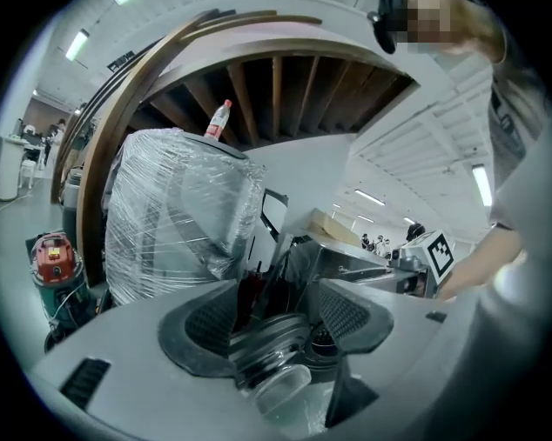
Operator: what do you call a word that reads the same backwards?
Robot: a palindrome
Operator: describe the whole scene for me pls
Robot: A fisheye view from a gripper in a bright indoor space with white walls and ceiling lights. A large object wrapped in clear plastic stands under a curved brown staircase, with a red-topped machine on the left. Someone's arm reaches in from the right, near a black-and-white square marker.
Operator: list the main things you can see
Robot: staircase, plastic-wrapped object, bottle, red-topped machine, black-and-white marker, gripper, person's arm
Operator: What is the depth separation between the spot at column 179, row 231 and the bottle at column 219, row 122, the farther of the two? No need to be exact. Answer in a sentence.
Robot: Compared with the spot at column 179, row 231, the bottle at column 219, row 122 is farther from the lens by 9 centimetres.
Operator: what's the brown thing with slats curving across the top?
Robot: a curved staircase
Operator: Work out how far the spot at column 192, row 143 is from the camera's viewpoint. No need to be exact. Answer in a sentence.
Robot: From the lens, the spot at column 192, row 143 is about 35 centimetres away.
Operator: Between the spot at column 192, row 143 and the bottle at column 219, row 122, how far is it? No need to be exact. Answer in a sentence.
Robot: As the crow flies, the bottle at column 219, row 122 to the spot at column 192, row 143 is 20 centimetres.
Operator: I need to know which of the spot at column 320, row 223 and the spot at column 279, row 191 is farther from the camera. Answer in a sentence.
Robot: Depth comparison of the spot at column 320, row 223 and the spot at column 279, row 191: the farther is the spot at column 279, row 191.
